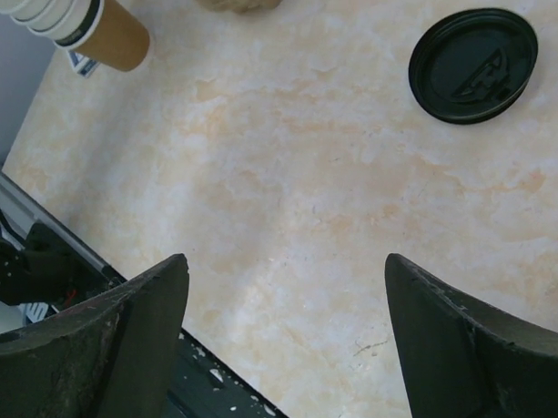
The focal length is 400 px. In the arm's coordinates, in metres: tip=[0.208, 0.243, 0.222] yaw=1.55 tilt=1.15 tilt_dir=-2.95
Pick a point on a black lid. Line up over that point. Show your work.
Black lid: pixel (474, 54)
Spot straight below the gripper: (396, 282)
Gap right in the picture: about 0.078 m
Gap up in the picture: about 0.179 m
Picture right, in the arm's axes = (cos(yaw), sin(yaw)) = (cos(1.55), sin(1.55)) = (0.021, 1.000)
Picture up, in the arm's axes = (-sin(yaw), cos(yaw)) = (-1.000, 0.021)
Move = gap right * picture right + gap up * picture up = 0.078 * (0.021, 1.000) + 0.179 * (-1.000, 0.021) = (-0.177, 0.082) m
Target = tip + move = (0.208, 0.243) + (-0.177, 0.082) = (0.031, 0.325) m
Length of the move = sqrt((-0.177)^2 + 0.082^2) = 0.195 m
Already lined up (within 0.02 m)? 0.195 >= 0.02, so no
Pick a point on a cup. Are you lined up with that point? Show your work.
Cup: pixel (110, 37)
Spot straight below the gripper: (396, 282)
Gap right in the picture: about -0.297 m
Gap up in the picture: about 0.279 m
Picture right, in the arm's axes = (cos(yaw), sin(yaw)) = (cos(1.55), sin(1.55)) = (0.021, 1.000)
Picture up, in the arm's axes = (-sin(yaw), cos(yaw)) = (-1.000, 0.021)
Move = gap right * picture right + gap up * picture up = -0.297 * (0.021, 1.000) + 0.279 * (-1.000, 0.021) = (-0.285, -0.291) m
Target = tip + move = (0.208, 0.243) + (-0.285, -0.291) = (-0.077, -0.048) m
Length of the move = sqrt((-0.285)^2 + (-0.291)^2) = 0.407 m
Lined up (within 0.02 m)? 0.407 >= 0.02, so no
